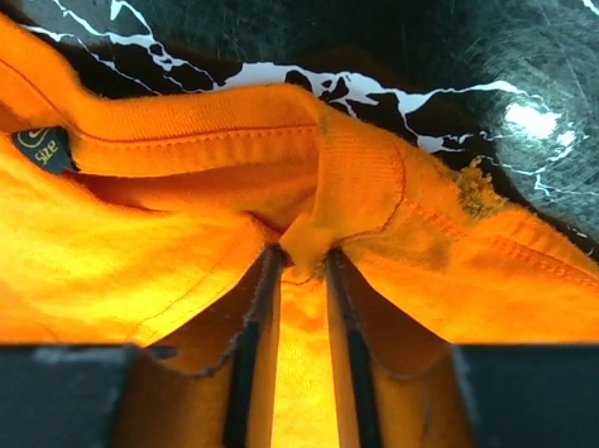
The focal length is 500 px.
Seen from the wrist camera, if the gripper carried a box over to the small dark tag located at <46, 147>, which way would the gripper move, right or left? Answer in JSON.
=> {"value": "left"}
Suppose the image is mirrored so that its left and right trade places. Is the orange cloth located at <114, 251> then on the right or left side? Answer in JSON.
=> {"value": "right"}
